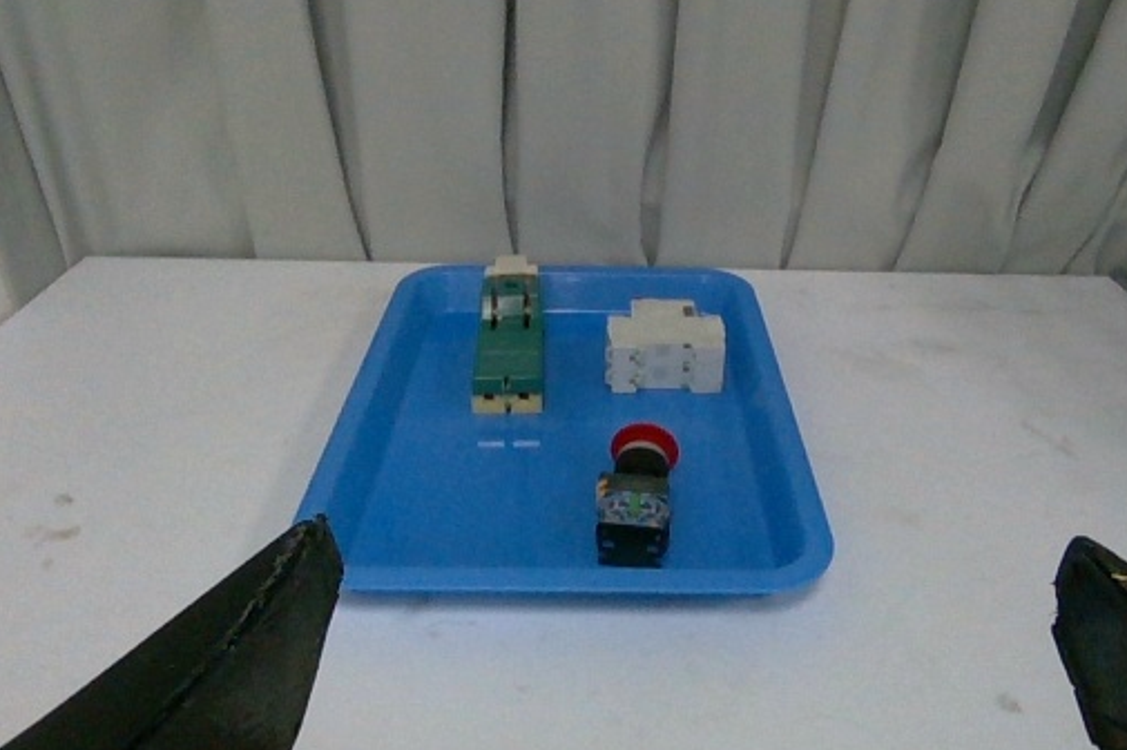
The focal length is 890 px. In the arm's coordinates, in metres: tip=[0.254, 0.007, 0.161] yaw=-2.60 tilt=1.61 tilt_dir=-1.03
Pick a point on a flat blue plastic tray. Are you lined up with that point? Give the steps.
Flat blue plastic tray: pixel (449, 507)
Going straight down, the gripper lands: below the image
Gap right in the image ≈ -0.084 m
Gap up in the image ≈ 0.311 m
Image right, in the arm's axes = (cos(yaw), sin(yaw)) = (cos(-2.60), sin(-2.60)) = (-0.857, -0.516)
Image up, in the arm's axes = (-sin(yaw), cos(yaw)) = (0.516, -0.857)
Move = gap right * image right + gap up * image up = -0.084 * (-0.857, -0.516) + 0.311 * (0.516, -0.857) = (0.232, -0.223) m
Target = tip + move = (0.254, 0.007) + (0.232, -0.223) = (0.486, -0.216) m
Distance to move = sqrt(0.232^2 + (-0.223)^2) = 0.322 m
Lined up (within 0.02 m)? 0.322 >= 0.02, so no
